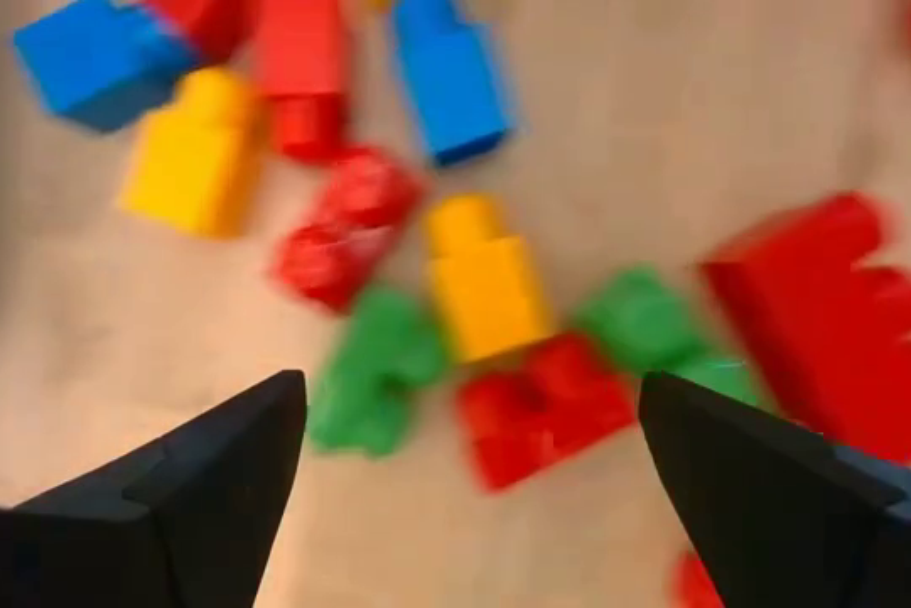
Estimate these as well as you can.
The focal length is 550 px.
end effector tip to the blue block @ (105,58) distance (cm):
18.0
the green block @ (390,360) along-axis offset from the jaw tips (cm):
7.8
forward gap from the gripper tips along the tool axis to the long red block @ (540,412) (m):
0.074
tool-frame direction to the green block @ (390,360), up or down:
down
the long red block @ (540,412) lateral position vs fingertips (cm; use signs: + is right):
3.1
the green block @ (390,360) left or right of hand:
left
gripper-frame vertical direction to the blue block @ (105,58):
up
